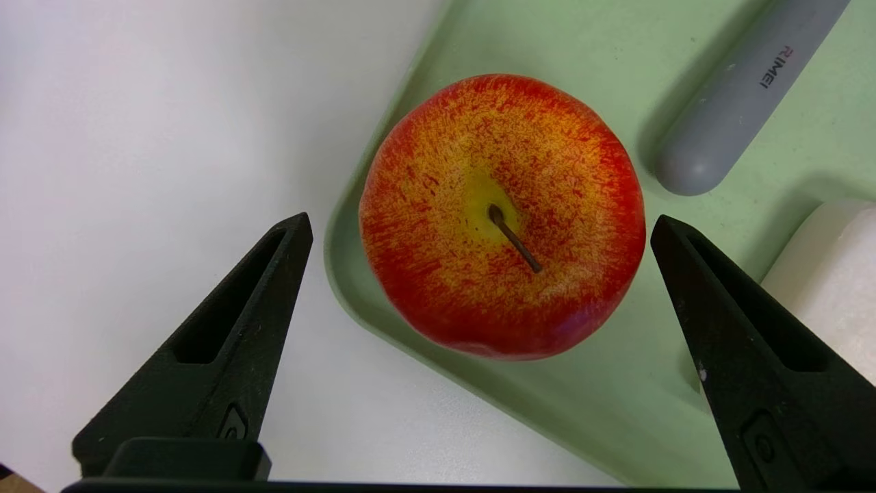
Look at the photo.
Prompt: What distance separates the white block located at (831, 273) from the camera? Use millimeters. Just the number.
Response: 136

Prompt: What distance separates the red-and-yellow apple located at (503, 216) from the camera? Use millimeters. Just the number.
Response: 113

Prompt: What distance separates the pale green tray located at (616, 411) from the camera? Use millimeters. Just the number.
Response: 175

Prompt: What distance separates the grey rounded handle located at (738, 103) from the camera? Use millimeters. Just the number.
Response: 139

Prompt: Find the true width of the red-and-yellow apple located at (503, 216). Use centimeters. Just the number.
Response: 6.8

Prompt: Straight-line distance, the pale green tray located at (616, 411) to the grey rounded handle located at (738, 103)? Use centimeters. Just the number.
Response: 11.9

